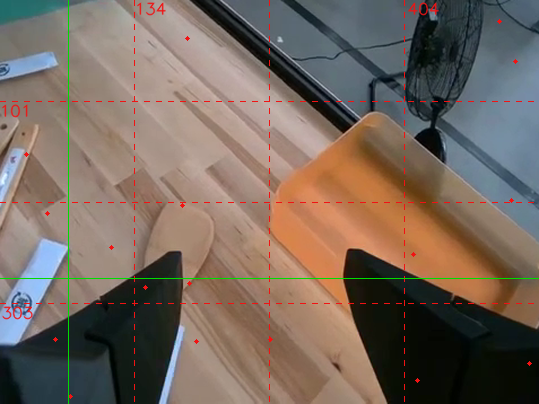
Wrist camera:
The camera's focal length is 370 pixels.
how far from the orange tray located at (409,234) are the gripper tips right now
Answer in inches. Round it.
about 15 inches
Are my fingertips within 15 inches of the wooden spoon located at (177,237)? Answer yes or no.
yes
